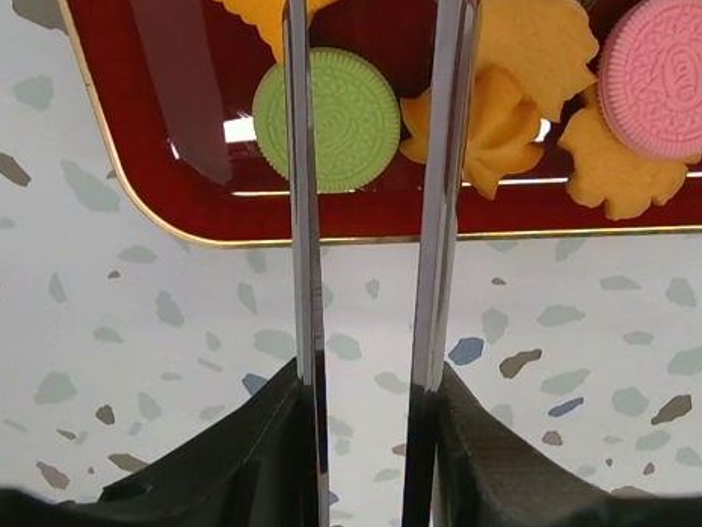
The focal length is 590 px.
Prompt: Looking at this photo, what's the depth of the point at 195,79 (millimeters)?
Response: Roughly 183 mm.

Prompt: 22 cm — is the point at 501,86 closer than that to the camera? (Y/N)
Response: Y

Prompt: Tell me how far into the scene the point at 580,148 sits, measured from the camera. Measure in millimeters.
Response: Around 160 mm.

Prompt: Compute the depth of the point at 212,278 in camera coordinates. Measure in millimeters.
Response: About 225 mm from the camera.

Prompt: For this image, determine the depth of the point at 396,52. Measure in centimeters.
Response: Its depth is about 17.1 cm.

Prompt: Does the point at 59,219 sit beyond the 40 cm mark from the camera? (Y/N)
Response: N

